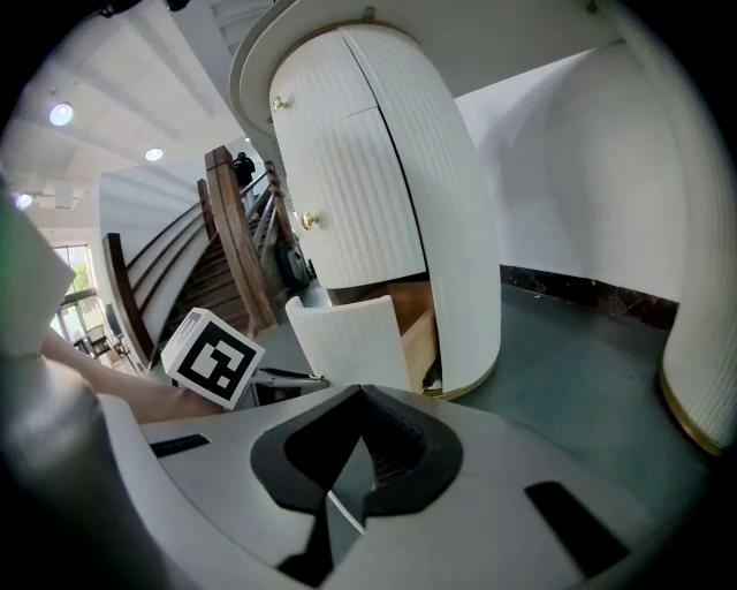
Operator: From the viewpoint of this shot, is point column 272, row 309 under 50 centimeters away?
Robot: no
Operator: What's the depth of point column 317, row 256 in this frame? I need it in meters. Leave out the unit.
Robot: 0.269
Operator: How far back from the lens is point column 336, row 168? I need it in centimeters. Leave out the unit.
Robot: 19.1
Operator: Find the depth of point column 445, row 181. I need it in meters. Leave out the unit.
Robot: 0.186
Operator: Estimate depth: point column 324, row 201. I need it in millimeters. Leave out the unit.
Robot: 215
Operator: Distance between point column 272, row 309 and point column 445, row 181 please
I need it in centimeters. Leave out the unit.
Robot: 124.1
